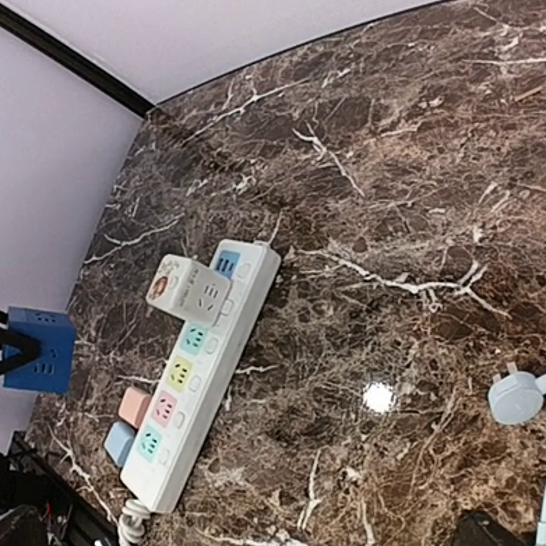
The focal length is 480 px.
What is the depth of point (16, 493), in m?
0.602
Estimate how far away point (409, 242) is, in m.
0.402
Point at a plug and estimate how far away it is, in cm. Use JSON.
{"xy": [515, 395], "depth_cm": 26.9}
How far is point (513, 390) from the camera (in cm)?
26.7
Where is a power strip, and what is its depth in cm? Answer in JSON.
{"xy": [204, 358], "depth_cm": 48.4}
